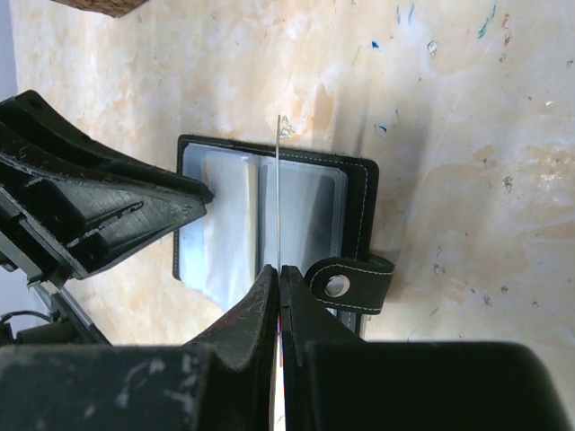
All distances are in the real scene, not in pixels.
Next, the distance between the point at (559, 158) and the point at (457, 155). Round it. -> Straight line: 0.03 metres.
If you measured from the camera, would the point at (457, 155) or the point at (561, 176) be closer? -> The point at (561, 176) sits closer.
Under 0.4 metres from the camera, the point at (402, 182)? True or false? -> True
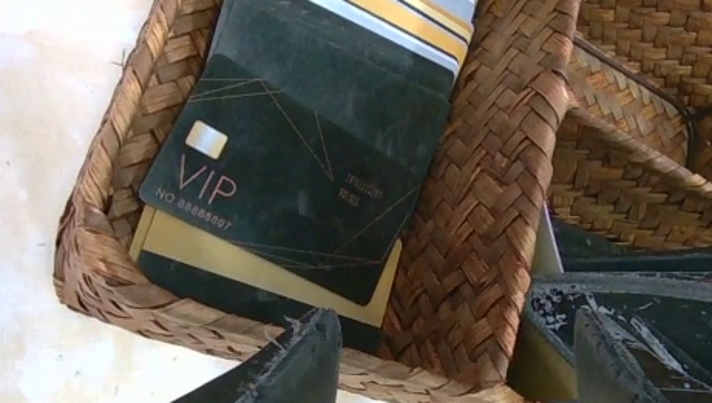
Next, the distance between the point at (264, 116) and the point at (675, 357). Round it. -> Straight line: 0.15 metres.
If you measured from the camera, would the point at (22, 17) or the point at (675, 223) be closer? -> The point at (22, 17) sits closer.
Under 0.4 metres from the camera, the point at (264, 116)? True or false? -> True
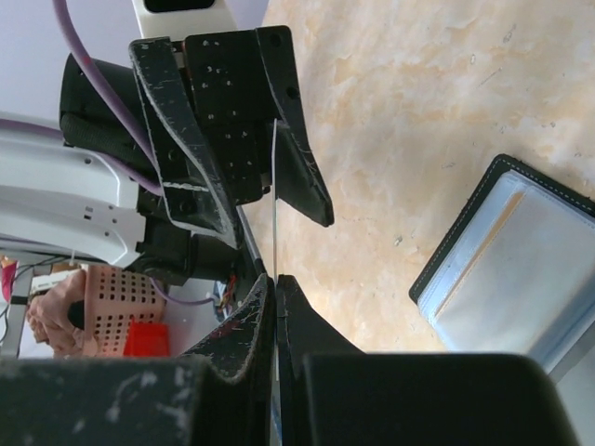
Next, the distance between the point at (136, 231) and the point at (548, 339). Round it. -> Straight line: 0.42 metres.
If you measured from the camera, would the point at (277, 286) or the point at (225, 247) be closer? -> The point at (277, 286) sits closer.
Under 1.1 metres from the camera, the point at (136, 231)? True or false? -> True
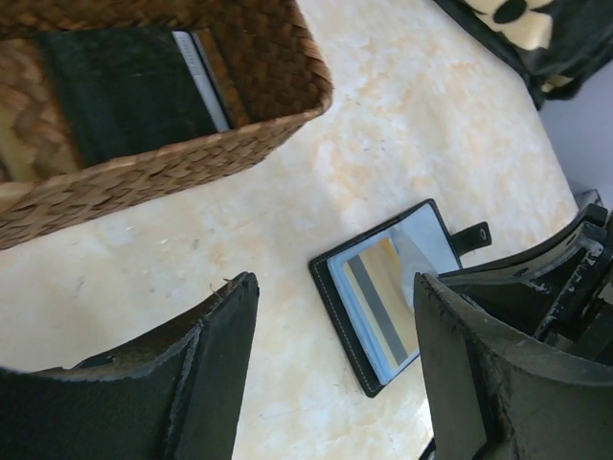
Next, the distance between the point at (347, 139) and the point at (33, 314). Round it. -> Straight line: 0.23 metres.
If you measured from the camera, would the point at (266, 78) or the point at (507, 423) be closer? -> The point at (507, 423) sits closer.
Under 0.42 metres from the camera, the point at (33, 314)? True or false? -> True
